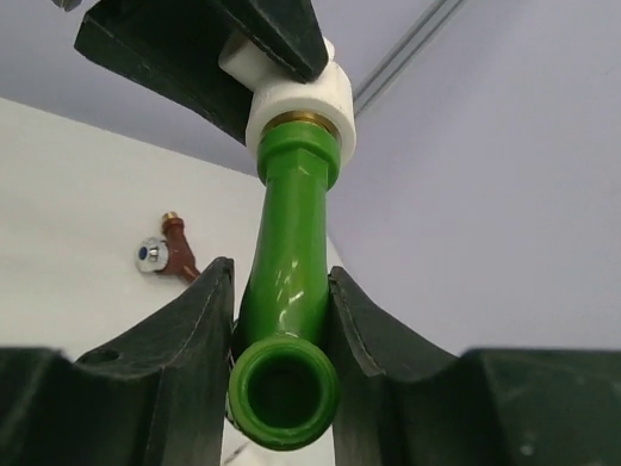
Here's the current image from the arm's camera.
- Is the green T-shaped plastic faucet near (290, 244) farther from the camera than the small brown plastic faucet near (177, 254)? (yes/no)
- No
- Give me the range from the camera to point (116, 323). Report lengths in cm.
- 43cm
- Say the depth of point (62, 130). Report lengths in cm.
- 56cm
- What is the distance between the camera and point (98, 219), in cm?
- 50cm
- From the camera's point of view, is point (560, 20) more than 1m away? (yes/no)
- No
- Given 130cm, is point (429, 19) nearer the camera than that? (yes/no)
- Yes
